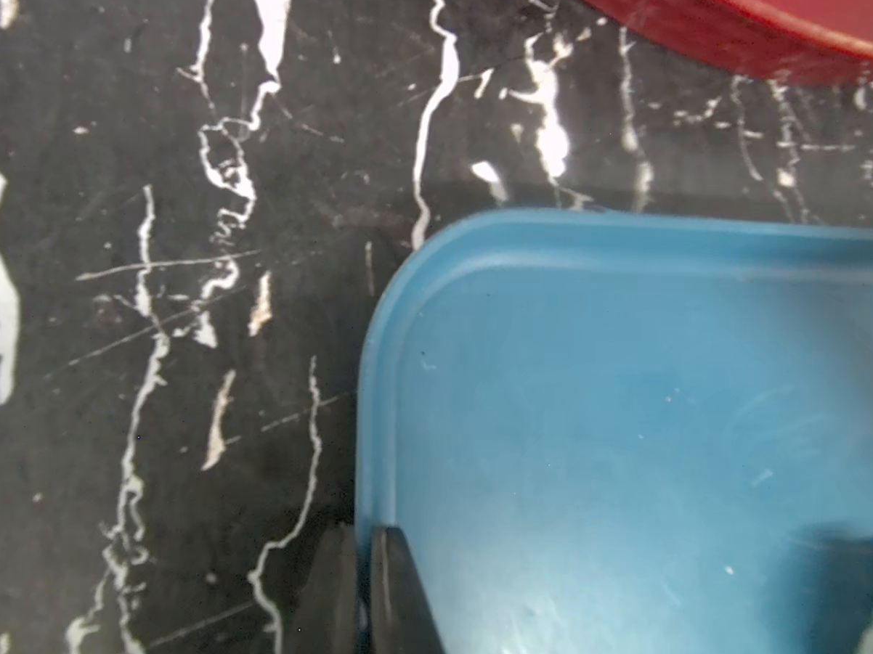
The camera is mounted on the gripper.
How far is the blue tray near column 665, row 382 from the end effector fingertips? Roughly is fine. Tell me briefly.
Estimated at 8 cm.
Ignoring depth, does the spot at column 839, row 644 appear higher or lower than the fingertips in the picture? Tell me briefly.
The spot at column 839, row 644 is lower in the picture.
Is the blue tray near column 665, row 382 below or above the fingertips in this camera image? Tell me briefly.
The blue tray near column 665, row 382 appears above the fingertips in the camera image.
